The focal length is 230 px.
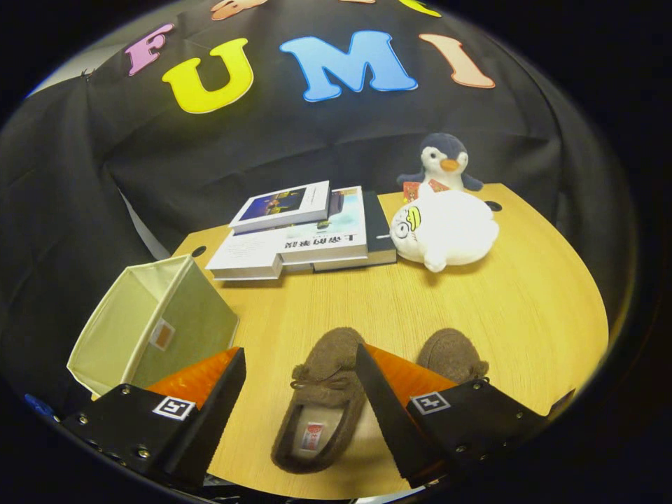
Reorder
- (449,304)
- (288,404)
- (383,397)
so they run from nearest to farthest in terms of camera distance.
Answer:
(383,397) < (288,404) < (449,304)

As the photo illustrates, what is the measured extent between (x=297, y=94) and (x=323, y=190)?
378 mm

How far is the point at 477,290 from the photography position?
0.326 metres

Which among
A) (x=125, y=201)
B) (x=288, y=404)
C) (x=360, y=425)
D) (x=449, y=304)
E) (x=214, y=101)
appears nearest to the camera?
(x=360, y=425)

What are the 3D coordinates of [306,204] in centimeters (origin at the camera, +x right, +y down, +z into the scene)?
(-6.1, -12.1, 49.1)

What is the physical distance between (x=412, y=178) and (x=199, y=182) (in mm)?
721

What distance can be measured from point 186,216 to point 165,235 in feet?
0.696

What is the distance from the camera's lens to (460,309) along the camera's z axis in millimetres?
310

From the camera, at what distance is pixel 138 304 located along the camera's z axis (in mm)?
315

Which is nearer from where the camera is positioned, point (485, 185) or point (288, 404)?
point (288, 404)

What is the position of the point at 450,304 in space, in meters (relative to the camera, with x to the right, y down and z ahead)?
(0.183, 0.090, 0.322)

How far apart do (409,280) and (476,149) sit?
1.889ft

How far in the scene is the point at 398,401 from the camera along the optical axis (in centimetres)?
7.6

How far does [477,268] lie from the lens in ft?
1.183

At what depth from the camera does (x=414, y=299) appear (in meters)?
0.349

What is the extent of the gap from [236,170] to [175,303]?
622 millimetres

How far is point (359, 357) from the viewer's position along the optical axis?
13.7cm

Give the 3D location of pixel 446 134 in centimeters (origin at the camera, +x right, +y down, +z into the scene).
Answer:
(23.0, -26.3, 35.9)

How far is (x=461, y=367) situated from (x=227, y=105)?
893mm

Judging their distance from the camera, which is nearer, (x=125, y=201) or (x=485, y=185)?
(x=485, y=185)

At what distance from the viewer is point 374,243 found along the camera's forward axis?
0.423 meters

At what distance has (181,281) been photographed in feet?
0.848

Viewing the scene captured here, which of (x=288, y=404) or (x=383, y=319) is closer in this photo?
(x=288, y=404)
